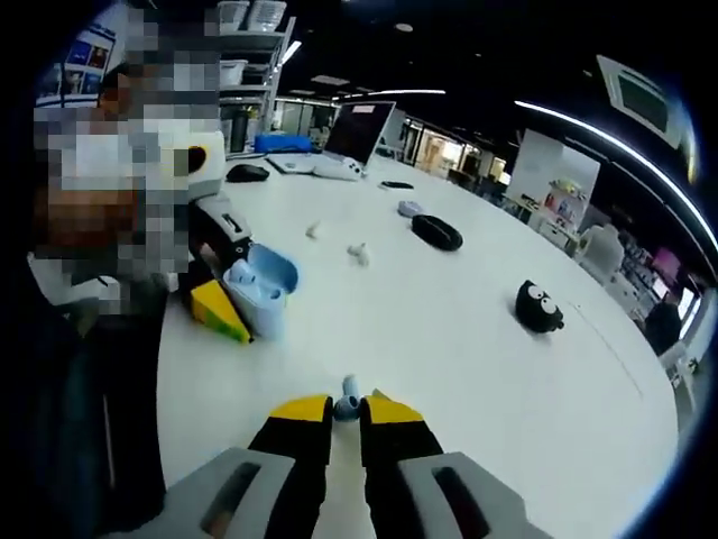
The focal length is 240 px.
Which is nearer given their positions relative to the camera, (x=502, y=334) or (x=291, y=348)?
(x=291, y=348)

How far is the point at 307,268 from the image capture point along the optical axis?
22.7 cm

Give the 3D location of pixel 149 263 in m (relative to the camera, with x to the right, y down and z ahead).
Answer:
(-0.143, -0.015, 0.124)

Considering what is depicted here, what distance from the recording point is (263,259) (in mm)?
149

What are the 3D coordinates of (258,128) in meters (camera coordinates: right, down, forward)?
(-0.799, -1.356, 1.632)

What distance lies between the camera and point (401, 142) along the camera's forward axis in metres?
5.19

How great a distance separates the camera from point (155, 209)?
5.10 inches

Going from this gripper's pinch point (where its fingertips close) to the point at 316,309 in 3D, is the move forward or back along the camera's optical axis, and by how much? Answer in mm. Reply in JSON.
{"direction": "forward", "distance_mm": 58}

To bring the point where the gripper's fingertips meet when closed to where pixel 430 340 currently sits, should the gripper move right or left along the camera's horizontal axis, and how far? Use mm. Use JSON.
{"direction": "right", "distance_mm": 53}

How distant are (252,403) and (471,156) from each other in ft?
21.48

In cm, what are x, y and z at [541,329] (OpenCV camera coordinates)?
(21.7, 5.2, 20.1)

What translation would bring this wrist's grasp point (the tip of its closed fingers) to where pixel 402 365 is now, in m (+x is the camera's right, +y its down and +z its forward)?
(0.025, 0.001, 0.028)

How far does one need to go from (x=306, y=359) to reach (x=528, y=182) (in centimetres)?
533.2

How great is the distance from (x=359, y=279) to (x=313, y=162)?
0.60 meters

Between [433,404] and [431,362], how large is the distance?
0.118ft

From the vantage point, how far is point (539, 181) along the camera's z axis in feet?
10.56

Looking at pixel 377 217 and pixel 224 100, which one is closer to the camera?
pixel 377 217

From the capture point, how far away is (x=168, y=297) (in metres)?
0.16

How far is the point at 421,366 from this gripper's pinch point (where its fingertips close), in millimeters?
49

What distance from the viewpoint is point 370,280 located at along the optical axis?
23.2 centimetres

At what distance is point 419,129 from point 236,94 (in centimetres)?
492.8

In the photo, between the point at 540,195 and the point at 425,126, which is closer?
the point at 540,195

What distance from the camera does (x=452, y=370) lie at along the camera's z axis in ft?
0.52

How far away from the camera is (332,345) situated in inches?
6.29

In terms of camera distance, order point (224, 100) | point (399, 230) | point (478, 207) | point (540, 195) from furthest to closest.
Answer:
point (540, 195), point (224, 100), point (478, 207), point (399, 230)

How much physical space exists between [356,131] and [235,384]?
31.42 inches

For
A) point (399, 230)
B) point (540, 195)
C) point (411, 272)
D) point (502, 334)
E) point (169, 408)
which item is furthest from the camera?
point (540, 195)
